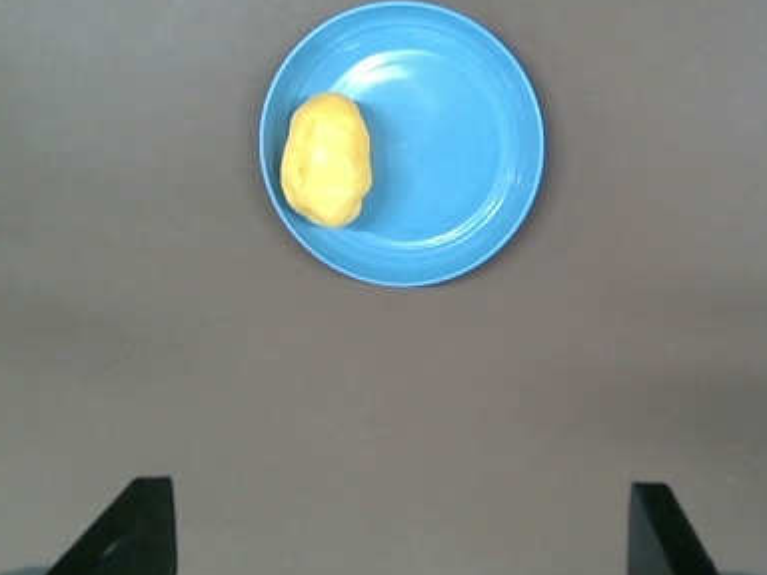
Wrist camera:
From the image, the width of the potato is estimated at 61 mm.
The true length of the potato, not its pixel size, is 89 mm.
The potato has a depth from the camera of 508 mm.
